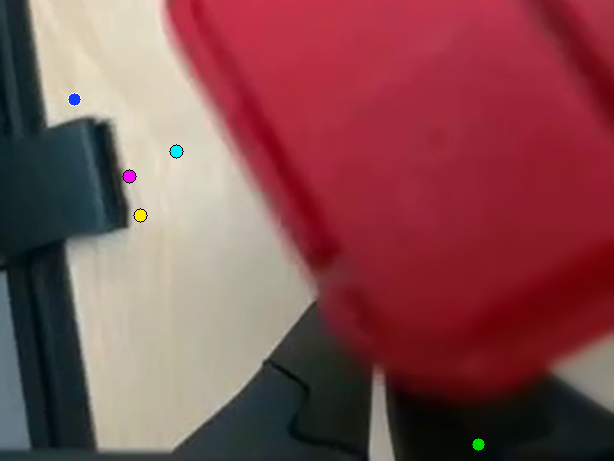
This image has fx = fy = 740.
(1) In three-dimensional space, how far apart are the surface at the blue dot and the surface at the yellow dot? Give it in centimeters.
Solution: Approx. 3.2cm.
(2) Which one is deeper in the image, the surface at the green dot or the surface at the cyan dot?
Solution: The surface at the cyan dot.
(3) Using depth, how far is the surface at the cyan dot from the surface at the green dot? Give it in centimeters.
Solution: Approx. 10.9cm.
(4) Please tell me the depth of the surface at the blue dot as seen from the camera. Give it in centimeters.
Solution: Approx. 16.7cm.
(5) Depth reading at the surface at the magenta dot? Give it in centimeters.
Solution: Approx. 16.2cm.
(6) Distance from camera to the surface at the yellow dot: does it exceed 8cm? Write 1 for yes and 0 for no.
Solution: 1
